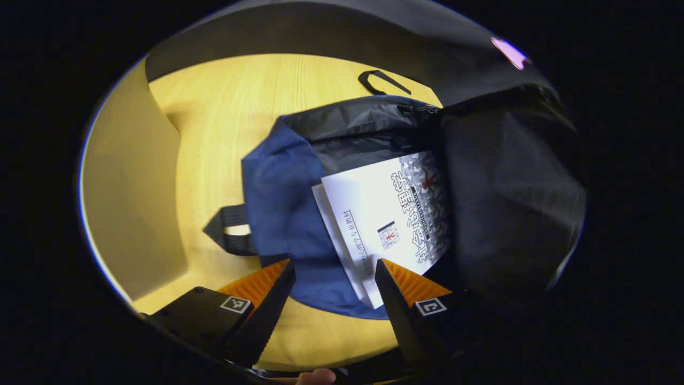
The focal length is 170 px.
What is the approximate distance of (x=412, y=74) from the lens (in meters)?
0.299

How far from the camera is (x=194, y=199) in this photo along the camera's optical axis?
5.11 inches

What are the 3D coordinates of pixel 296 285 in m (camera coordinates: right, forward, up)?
(-0.043, 0.145, -0.103)

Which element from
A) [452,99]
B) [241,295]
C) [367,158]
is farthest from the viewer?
[452,99]

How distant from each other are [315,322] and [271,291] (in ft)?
0.397

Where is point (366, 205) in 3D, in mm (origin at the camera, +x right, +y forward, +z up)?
(24, 150, -11)

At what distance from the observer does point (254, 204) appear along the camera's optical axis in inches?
5.95

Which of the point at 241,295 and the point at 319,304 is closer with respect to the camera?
the point at 241,295

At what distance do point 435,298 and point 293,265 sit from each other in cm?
11.9

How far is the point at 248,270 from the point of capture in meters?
0.136

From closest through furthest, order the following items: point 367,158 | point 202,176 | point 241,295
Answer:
point 241,295, point 202,176, point 367,158

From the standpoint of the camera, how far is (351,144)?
0.646ft

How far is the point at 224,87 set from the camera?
15.4cm

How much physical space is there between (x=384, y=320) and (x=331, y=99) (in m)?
0.384

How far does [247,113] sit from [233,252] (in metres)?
0.181

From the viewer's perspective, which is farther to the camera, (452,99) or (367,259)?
(452,99)

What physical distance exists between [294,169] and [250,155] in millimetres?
51

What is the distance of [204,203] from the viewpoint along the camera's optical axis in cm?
13.4

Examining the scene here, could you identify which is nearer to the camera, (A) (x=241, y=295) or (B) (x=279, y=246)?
(A) (x=241, y=295)

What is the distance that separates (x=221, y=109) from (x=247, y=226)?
0.170 metres

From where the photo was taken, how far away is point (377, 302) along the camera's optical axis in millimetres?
145

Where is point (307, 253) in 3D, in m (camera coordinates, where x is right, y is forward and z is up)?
(-0.031, 0.156, -0.065)

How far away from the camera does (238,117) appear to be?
16.2cm
